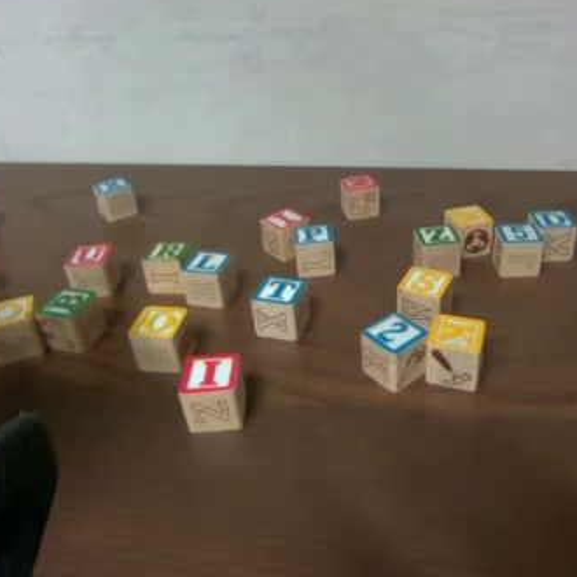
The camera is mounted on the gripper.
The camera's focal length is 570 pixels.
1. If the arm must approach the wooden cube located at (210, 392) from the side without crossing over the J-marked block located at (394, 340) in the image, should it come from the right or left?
left
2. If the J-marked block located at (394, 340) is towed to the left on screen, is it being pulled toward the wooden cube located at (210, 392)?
yes
